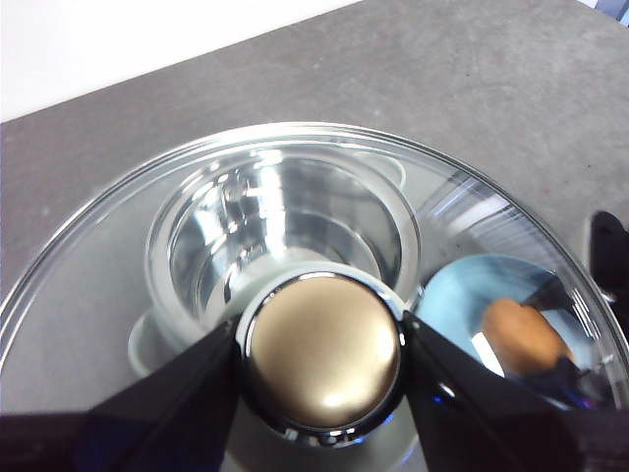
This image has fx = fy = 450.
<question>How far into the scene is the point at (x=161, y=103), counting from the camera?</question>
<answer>The distance from the camera to the point at (x=161, y=103) is 69cm.</answer>
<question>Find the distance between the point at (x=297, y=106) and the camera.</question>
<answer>From where the picture was taken, the point at (x=297, y=106) is about 70cm away.</answer>
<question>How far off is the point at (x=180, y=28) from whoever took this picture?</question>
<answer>The camera is separated from the point at (x=180, y=28) by 73cm.</answer>
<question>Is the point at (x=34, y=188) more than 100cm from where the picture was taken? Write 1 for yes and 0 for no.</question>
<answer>0</answer>
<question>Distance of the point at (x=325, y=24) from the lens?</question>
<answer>Along the camera's viewing axis, the point at (x=325, y=24) is 84cm out.</answer>
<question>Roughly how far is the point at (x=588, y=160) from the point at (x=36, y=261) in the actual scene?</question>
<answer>The point at (x=588, y=160) and the point at (x=36, y=261) sit about 69cm from each other.</answer>
